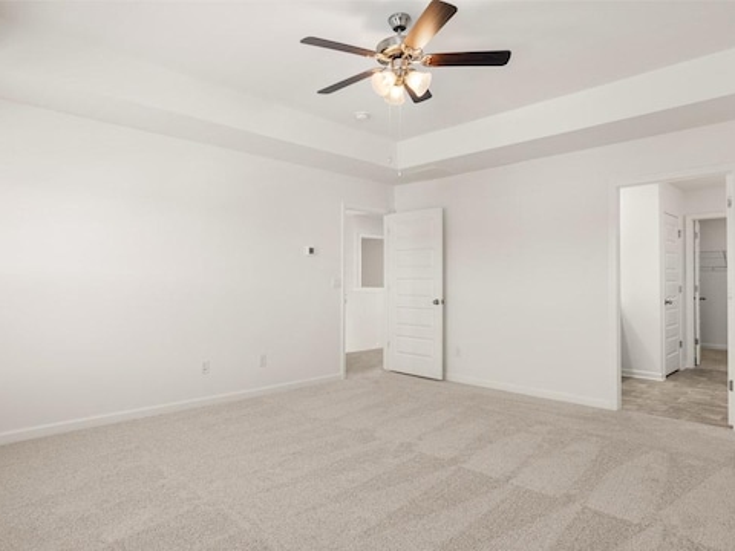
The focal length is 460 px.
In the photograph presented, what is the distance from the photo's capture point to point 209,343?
4.40 metres

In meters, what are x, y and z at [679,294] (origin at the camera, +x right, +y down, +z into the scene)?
(4.30, 0.27, 6.65)

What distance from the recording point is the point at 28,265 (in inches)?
131

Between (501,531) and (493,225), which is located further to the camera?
(493,225)

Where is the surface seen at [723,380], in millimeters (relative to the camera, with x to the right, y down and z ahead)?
(4351, 1290, 5932)

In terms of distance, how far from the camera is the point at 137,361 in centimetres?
391

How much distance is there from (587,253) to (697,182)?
9.97ft

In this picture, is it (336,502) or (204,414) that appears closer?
(336,502)

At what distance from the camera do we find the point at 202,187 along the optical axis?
14.3 ft

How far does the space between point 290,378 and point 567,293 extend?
3.11 meters

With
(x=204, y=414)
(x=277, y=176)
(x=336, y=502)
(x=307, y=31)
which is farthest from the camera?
(x=277, y=176)

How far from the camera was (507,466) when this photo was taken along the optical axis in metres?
3.10

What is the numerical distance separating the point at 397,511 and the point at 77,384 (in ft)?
9.17

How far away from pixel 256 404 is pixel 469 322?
8.90ft

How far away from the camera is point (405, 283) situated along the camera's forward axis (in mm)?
6110

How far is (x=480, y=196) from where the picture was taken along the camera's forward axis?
18.2ft

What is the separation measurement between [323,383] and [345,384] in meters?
0.26

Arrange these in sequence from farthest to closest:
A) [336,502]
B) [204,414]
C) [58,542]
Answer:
[204,414] > [336,502] > [58,542]

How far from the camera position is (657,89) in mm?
3703

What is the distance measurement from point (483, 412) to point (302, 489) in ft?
7.28

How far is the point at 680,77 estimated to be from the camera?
361cm

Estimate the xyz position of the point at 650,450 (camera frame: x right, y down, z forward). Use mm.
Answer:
(2036, 1272, 3461)

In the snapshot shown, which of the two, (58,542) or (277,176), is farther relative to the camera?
(277,176)
